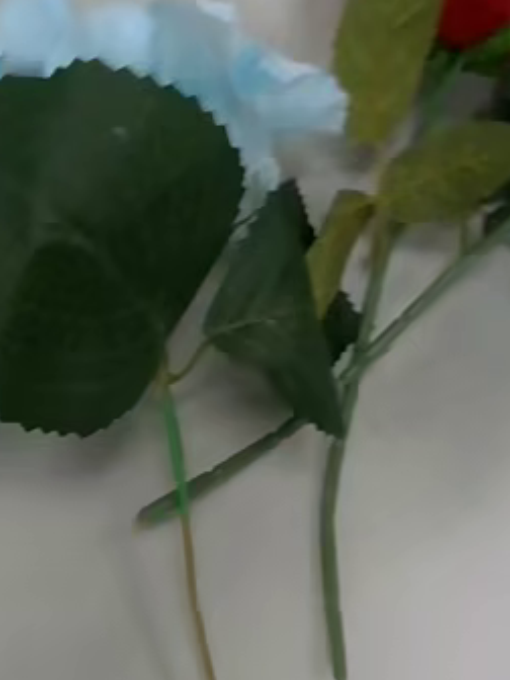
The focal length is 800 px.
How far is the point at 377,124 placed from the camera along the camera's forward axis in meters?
0.30

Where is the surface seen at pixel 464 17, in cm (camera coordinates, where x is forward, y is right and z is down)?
(28.3, 7.2, -11.3)

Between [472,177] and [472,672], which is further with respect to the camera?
[472,672]

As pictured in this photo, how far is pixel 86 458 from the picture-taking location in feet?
0.87

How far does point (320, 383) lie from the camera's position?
25.8 cm

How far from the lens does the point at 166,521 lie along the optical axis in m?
0.28

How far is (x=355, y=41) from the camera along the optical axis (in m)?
0.28

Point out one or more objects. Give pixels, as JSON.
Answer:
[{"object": "big leaf", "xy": [73, 233]}]

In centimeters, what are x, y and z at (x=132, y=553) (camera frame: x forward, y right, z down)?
(27.5, -4.3, 7.5)

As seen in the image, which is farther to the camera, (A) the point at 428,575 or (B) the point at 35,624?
(A) the point at 428,575

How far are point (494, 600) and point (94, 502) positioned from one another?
0.20 metres

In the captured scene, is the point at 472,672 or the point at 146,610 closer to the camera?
the point at 146,610

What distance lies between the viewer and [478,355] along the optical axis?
0.35 metres

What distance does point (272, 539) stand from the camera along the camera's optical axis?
30.3 centimetres

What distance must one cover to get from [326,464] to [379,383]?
0.04 m

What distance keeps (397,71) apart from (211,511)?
17.2cm

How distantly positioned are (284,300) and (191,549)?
10.1 cm

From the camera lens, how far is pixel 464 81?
34.6 cm
